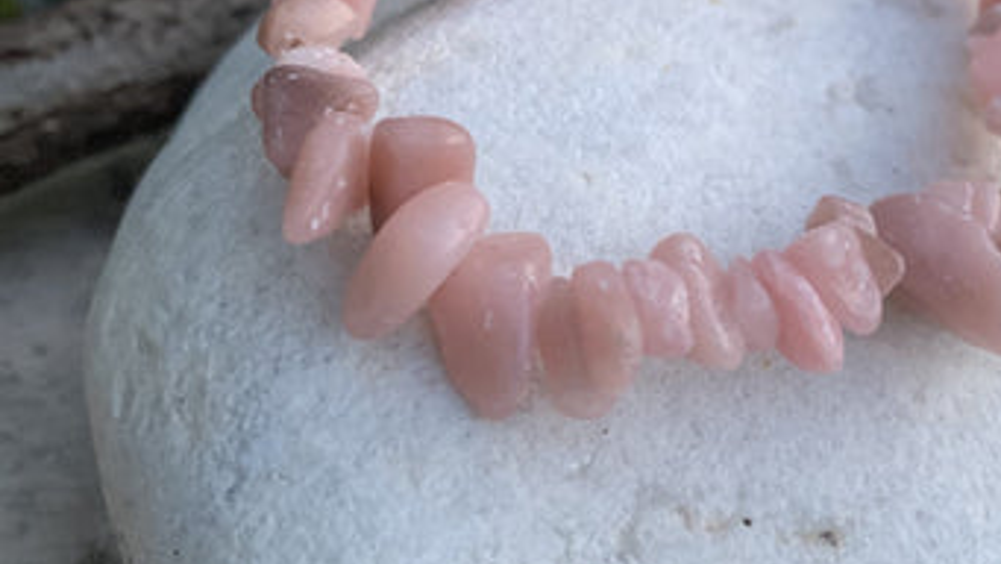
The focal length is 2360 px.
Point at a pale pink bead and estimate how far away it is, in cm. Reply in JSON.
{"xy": [491, 321], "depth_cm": 17.1}
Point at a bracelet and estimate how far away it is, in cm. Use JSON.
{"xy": [676, 289], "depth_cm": 17.4}
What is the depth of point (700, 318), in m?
0.175
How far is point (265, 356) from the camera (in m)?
0.174
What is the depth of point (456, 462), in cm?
17.0
